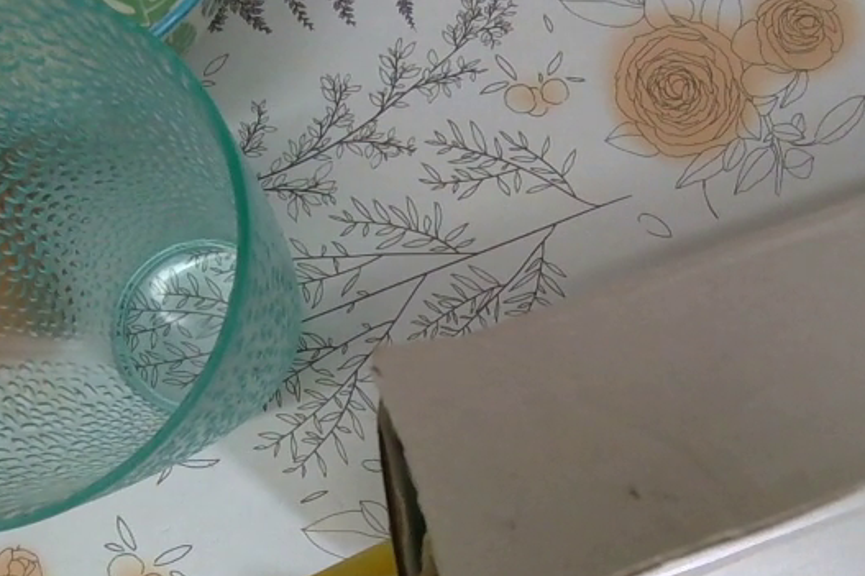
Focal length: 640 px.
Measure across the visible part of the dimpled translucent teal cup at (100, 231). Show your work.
True size ≈ 6.8 cm
Endpoints: (100, 5), (100, 494)
Apparent size = 494 − 5 = 489 px
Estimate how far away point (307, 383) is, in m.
0.18
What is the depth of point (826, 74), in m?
0.19
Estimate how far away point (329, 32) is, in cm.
19.2
